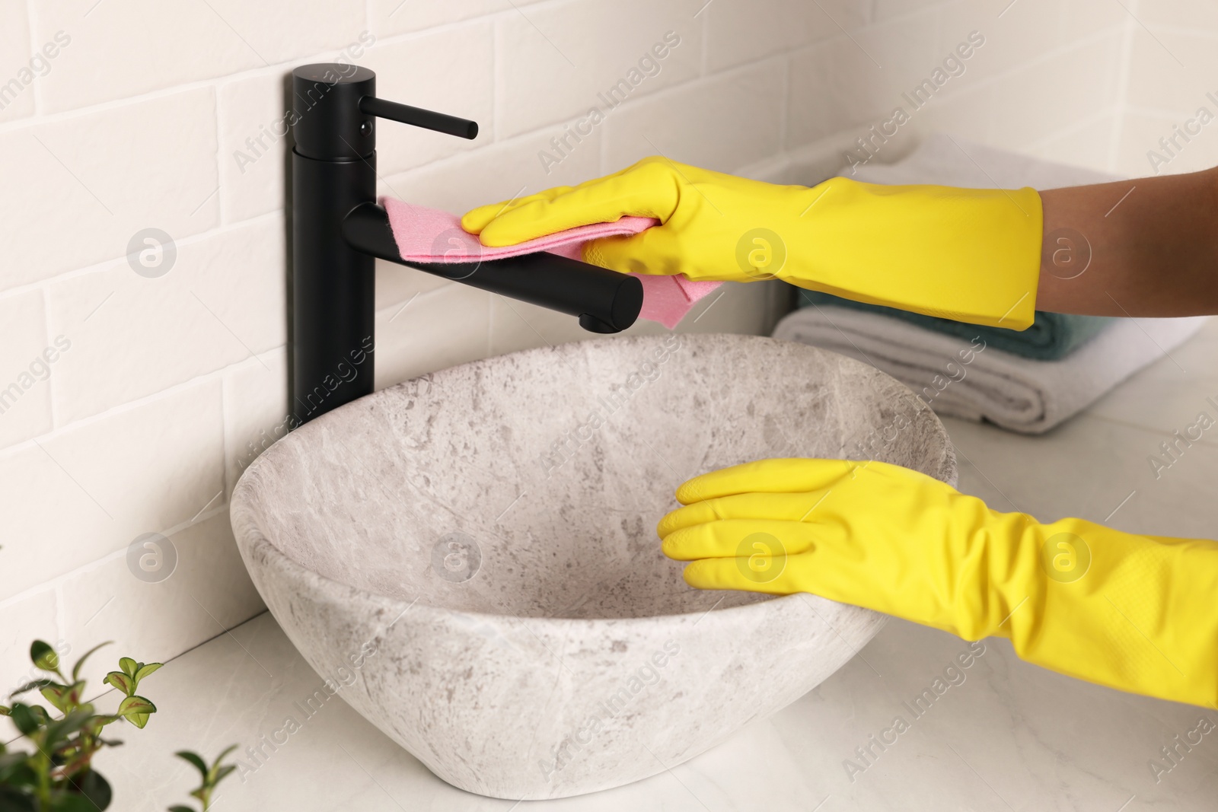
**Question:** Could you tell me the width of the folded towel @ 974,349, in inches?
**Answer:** 8.9 inches.

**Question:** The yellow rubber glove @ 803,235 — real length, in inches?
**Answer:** 11.2 inches.

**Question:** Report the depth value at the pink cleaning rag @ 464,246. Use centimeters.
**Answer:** 81.6 centimeters.

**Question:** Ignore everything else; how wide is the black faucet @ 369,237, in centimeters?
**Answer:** 16.9 centimeters.

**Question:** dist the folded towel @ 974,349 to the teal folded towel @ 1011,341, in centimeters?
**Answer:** 2.4 centimeters.

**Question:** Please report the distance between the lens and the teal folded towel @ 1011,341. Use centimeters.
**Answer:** 118.0 centimeters.

